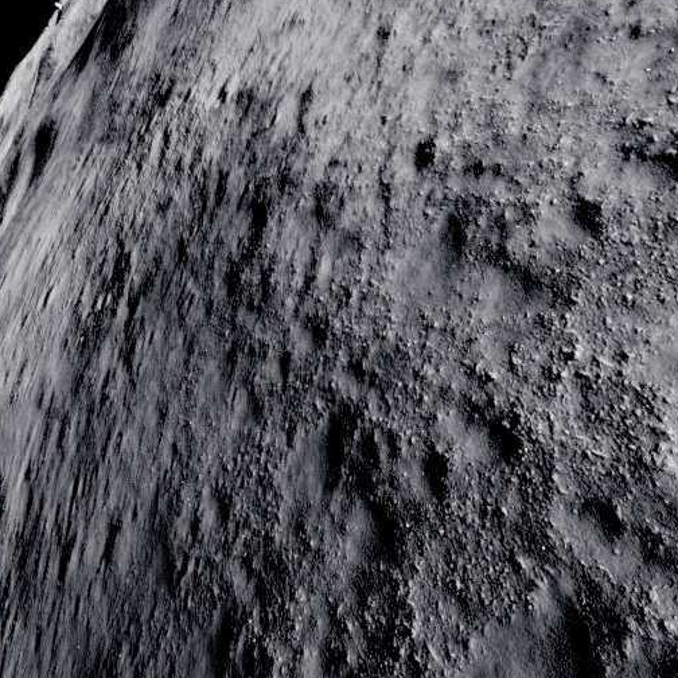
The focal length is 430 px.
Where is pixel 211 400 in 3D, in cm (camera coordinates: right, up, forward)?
(-316, -152, 1036)

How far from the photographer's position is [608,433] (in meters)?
5.07

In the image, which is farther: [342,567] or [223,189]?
[223,189]

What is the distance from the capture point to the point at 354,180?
396 inches

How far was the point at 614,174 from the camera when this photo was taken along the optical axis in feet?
20.7

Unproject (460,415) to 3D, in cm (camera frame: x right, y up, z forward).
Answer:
(170, -109, 624)

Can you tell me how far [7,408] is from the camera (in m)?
21.3

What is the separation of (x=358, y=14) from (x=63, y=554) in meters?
19.3

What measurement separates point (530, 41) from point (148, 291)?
43.2 feet

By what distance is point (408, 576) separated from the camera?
587 centimetres

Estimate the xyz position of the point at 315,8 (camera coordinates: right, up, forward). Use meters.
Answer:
(-0.95, 12.37, 16.42)

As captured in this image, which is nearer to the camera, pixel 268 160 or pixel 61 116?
pixel 268 160

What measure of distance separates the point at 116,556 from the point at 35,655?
517 centimetres

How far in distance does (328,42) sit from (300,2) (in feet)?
18.1

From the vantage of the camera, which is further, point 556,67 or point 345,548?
point 556,67

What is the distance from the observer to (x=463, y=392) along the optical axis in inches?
249

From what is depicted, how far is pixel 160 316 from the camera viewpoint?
45.7 ft

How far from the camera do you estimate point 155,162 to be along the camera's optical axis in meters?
21.3

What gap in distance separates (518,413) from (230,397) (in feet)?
21.0

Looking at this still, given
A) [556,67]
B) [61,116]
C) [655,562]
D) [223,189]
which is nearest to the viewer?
[655,562]

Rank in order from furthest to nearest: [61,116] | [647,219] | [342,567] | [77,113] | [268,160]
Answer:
[61,116] > [77,113] > [268,160] > [342,567] > [647,219]

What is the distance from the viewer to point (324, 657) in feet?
20.3

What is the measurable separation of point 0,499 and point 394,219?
2081 centimetres
